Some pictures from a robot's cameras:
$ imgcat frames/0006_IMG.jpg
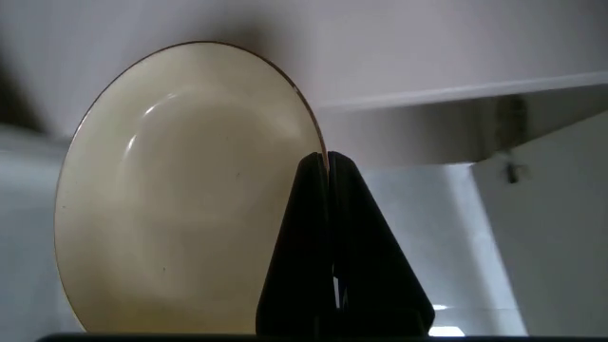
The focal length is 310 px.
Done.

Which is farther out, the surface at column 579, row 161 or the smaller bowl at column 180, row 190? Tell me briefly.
The surface at column 579, row 161 sits farther back.
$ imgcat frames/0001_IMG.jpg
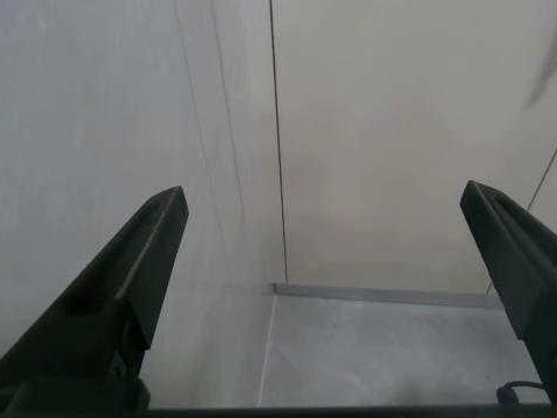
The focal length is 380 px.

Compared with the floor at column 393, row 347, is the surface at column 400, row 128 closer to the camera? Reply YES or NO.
YES.
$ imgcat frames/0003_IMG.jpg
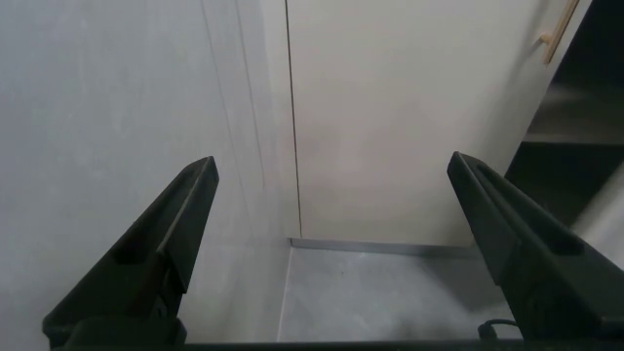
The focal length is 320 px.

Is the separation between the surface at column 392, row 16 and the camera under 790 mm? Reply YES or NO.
YES.
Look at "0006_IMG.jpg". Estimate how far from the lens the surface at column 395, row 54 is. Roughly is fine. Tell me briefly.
Estimated at 211 mm.
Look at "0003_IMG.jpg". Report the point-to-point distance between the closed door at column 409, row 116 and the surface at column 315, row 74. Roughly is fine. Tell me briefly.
I'd say 172 mm.
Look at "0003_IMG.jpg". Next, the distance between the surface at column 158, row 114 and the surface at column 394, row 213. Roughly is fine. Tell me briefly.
583 mm or so.
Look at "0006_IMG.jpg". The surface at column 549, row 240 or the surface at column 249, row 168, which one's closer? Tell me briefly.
The closer one is the surface at column 249, row 168.
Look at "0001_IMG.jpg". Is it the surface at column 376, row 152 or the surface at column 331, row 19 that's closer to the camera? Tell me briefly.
The surface at column 331, row 19 is closer to the camera.
